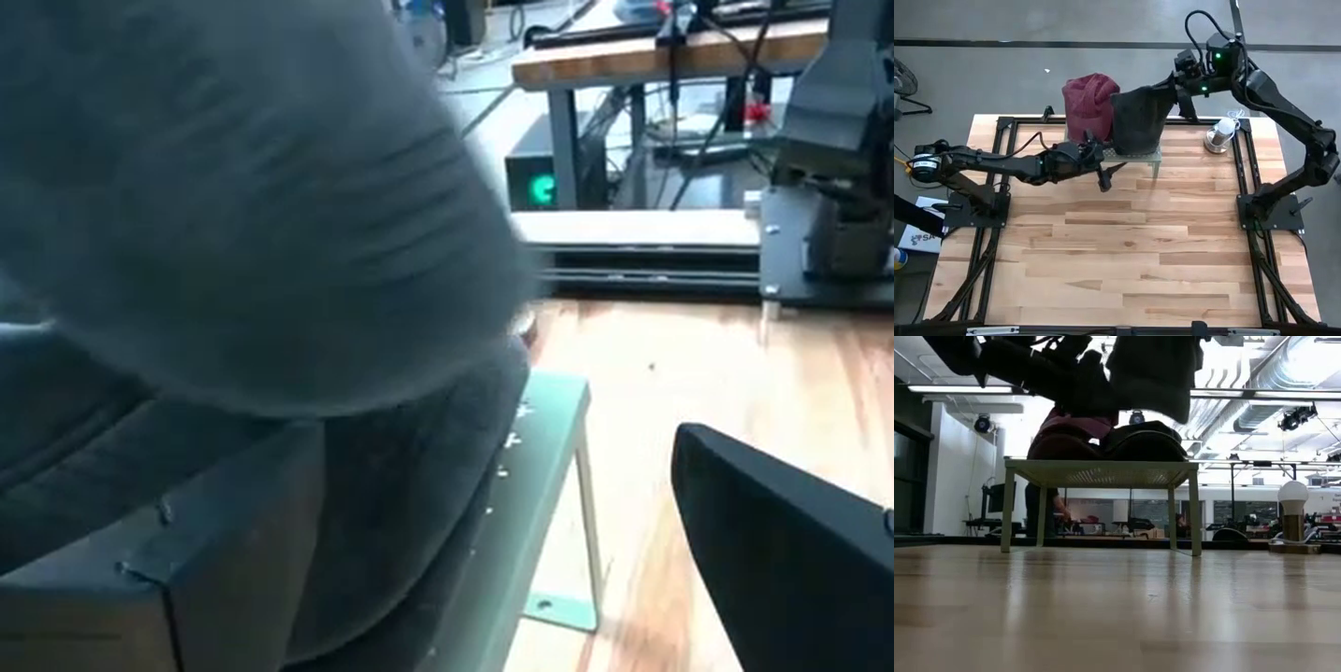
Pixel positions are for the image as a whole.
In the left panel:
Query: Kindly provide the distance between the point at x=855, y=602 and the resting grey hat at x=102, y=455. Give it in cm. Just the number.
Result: 13.8
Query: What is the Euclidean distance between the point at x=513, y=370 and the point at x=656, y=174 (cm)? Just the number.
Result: 266.9
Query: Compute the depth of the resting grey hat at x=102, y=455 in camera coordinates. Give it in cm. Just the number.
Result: 14.1
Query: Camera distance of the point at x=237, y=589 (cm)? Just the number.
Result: 6.7
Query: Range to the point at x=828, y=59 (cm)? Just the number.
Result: 44.2
